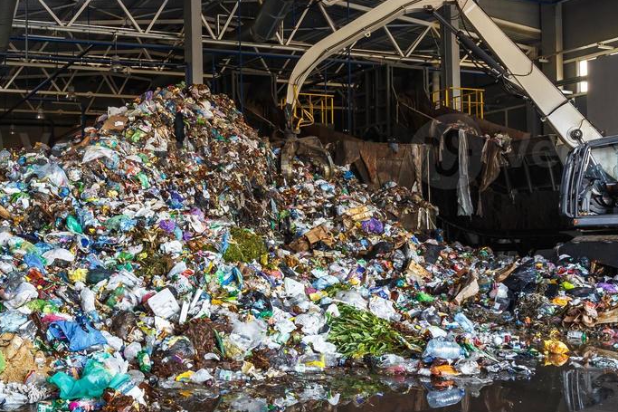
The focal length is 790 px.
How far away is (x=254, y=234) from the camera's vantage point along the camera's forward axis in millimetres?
9245

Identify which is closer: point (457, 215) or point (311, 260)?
point (311, 260)

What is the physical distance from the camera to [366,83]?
60.9 feet

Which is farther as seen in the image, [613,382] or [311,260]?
[311,260]

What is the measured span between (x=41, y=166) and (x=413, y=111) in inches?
357

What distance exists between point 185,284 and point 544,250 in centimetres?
632

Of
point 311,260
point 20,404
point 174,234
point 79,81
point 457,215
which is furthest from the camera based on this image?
point 79,81

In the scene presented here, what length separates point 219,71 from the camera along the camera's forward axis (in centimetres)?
2066

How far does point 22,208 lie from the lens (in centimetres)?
759

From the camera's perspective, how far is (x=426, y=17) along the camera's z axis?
1919 cm

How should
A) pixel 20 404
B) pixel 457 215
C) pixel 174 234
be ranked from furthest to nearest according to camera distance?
pixel 457 215 > pixel 174 234 > pixel 20 404

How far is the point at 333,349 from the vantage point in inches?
257

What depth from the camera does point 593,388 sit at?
5.65 meters

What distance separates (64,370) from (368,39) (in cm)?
1705

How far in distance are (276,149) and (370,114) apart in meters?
5.68

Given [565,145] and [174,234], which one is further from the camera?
[565,145]

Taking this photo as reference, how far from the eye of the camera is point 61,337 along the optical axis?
566cm

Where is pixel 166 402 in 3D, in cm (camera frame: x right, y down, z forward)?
(-92, 126, 507)

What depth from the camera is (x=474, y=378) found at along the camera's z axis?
5956 millimetres

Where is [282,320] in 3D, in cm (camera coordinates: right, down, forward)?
(-23, 96, 665)

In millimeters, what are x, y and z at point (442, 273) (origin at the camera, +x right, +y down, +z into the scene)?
(1618, 813, 9809)

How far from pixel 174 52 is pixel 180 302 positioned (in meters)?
14.1

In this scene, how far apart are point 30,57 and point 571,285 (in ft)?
42.9
